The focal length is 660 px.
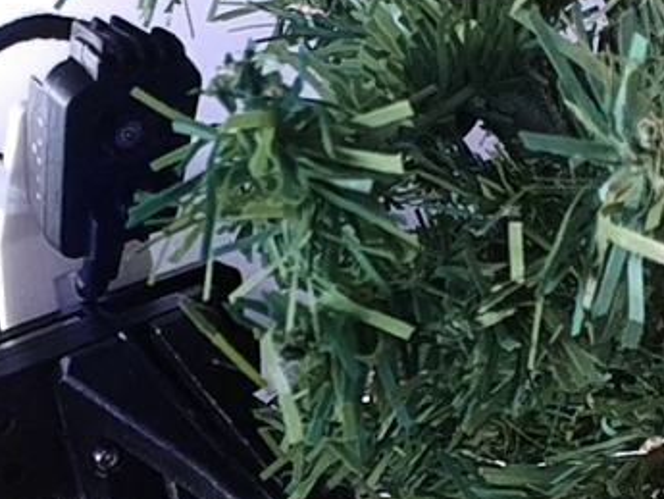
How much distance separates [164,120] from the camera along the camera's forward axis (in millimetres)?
150

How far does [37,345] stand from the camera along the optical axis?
15.5 centimetres

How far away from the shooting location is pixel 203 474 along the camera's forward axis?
13.7 centimetres

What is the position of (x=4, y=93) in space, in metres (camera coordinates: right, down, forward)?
(-0.329, -0.162, 0.601)

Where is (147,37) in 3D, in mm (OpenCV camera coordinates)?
(-41, -48, 139)

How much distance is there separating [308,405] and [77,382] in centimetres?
7.7

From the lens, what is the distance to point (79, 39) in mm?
132

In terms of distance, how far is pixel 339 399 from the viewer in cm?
9.4

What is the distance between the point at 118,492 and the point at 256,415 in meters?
0.046

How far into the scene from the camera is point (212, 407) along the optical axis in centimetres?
15.3

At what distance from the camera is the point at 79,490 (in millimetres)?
162

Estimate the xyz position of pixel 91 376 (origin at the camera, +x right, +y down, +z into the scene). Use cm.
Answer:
(-5.7, 3.0, 14.8)

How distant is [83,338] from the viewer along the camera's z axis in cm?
16.0

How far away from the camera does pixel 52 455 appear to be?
16.1cm
